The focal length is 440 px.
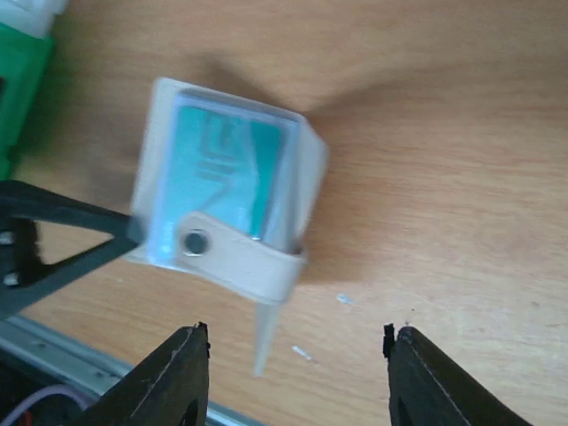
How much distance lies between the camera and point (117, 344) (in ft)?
1.115

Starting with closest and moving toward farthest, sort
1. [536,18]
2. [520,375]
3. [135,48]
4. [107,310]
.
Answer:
[536,18]
[520,375]
[135,48]
[107,310]

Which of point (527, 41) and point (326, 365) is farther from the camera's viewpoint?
point (326, 365)

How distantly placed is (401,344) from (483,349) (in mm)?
133

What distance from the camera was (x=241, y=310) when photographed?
0.270 m

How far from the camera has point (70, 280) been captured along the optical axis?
9.09 inches

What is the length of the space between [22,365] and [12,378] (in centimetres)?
1.3

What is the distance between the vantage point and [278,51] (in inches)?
8.98

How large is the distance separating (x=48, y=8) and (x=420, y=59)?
9.21 inches

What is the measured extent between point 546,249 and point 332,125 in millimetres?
112

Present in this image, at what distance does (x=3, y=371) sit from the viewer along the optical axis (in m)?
0.408

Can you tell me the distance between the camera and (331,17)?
210 mm

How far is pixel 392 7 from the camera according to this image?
7.65 inches

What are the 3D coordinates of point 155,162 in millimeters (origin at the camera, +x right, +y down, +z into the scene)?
(-68, -27, 231)

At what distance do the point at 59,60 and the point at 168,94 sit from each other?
0.153 metres

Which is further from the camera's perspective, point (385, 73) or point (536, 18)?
point (385, 73)

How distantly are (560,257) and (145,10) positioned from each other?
267 millimetres

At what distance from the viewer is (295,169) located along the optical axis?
21.6 cm

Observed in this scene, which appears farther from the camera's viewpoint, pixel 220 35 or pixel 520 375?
pixel 220 35

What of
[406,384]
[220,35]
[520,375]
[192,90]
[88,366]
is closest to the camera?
[406,384]

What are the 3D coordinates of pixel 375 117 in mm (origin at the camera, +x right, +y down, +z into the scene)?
(44, -46, 207)

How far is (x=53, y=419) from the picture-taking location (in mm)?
382

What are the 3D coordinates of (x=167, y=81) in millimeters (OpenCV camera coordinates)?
(-61, -69, 227)
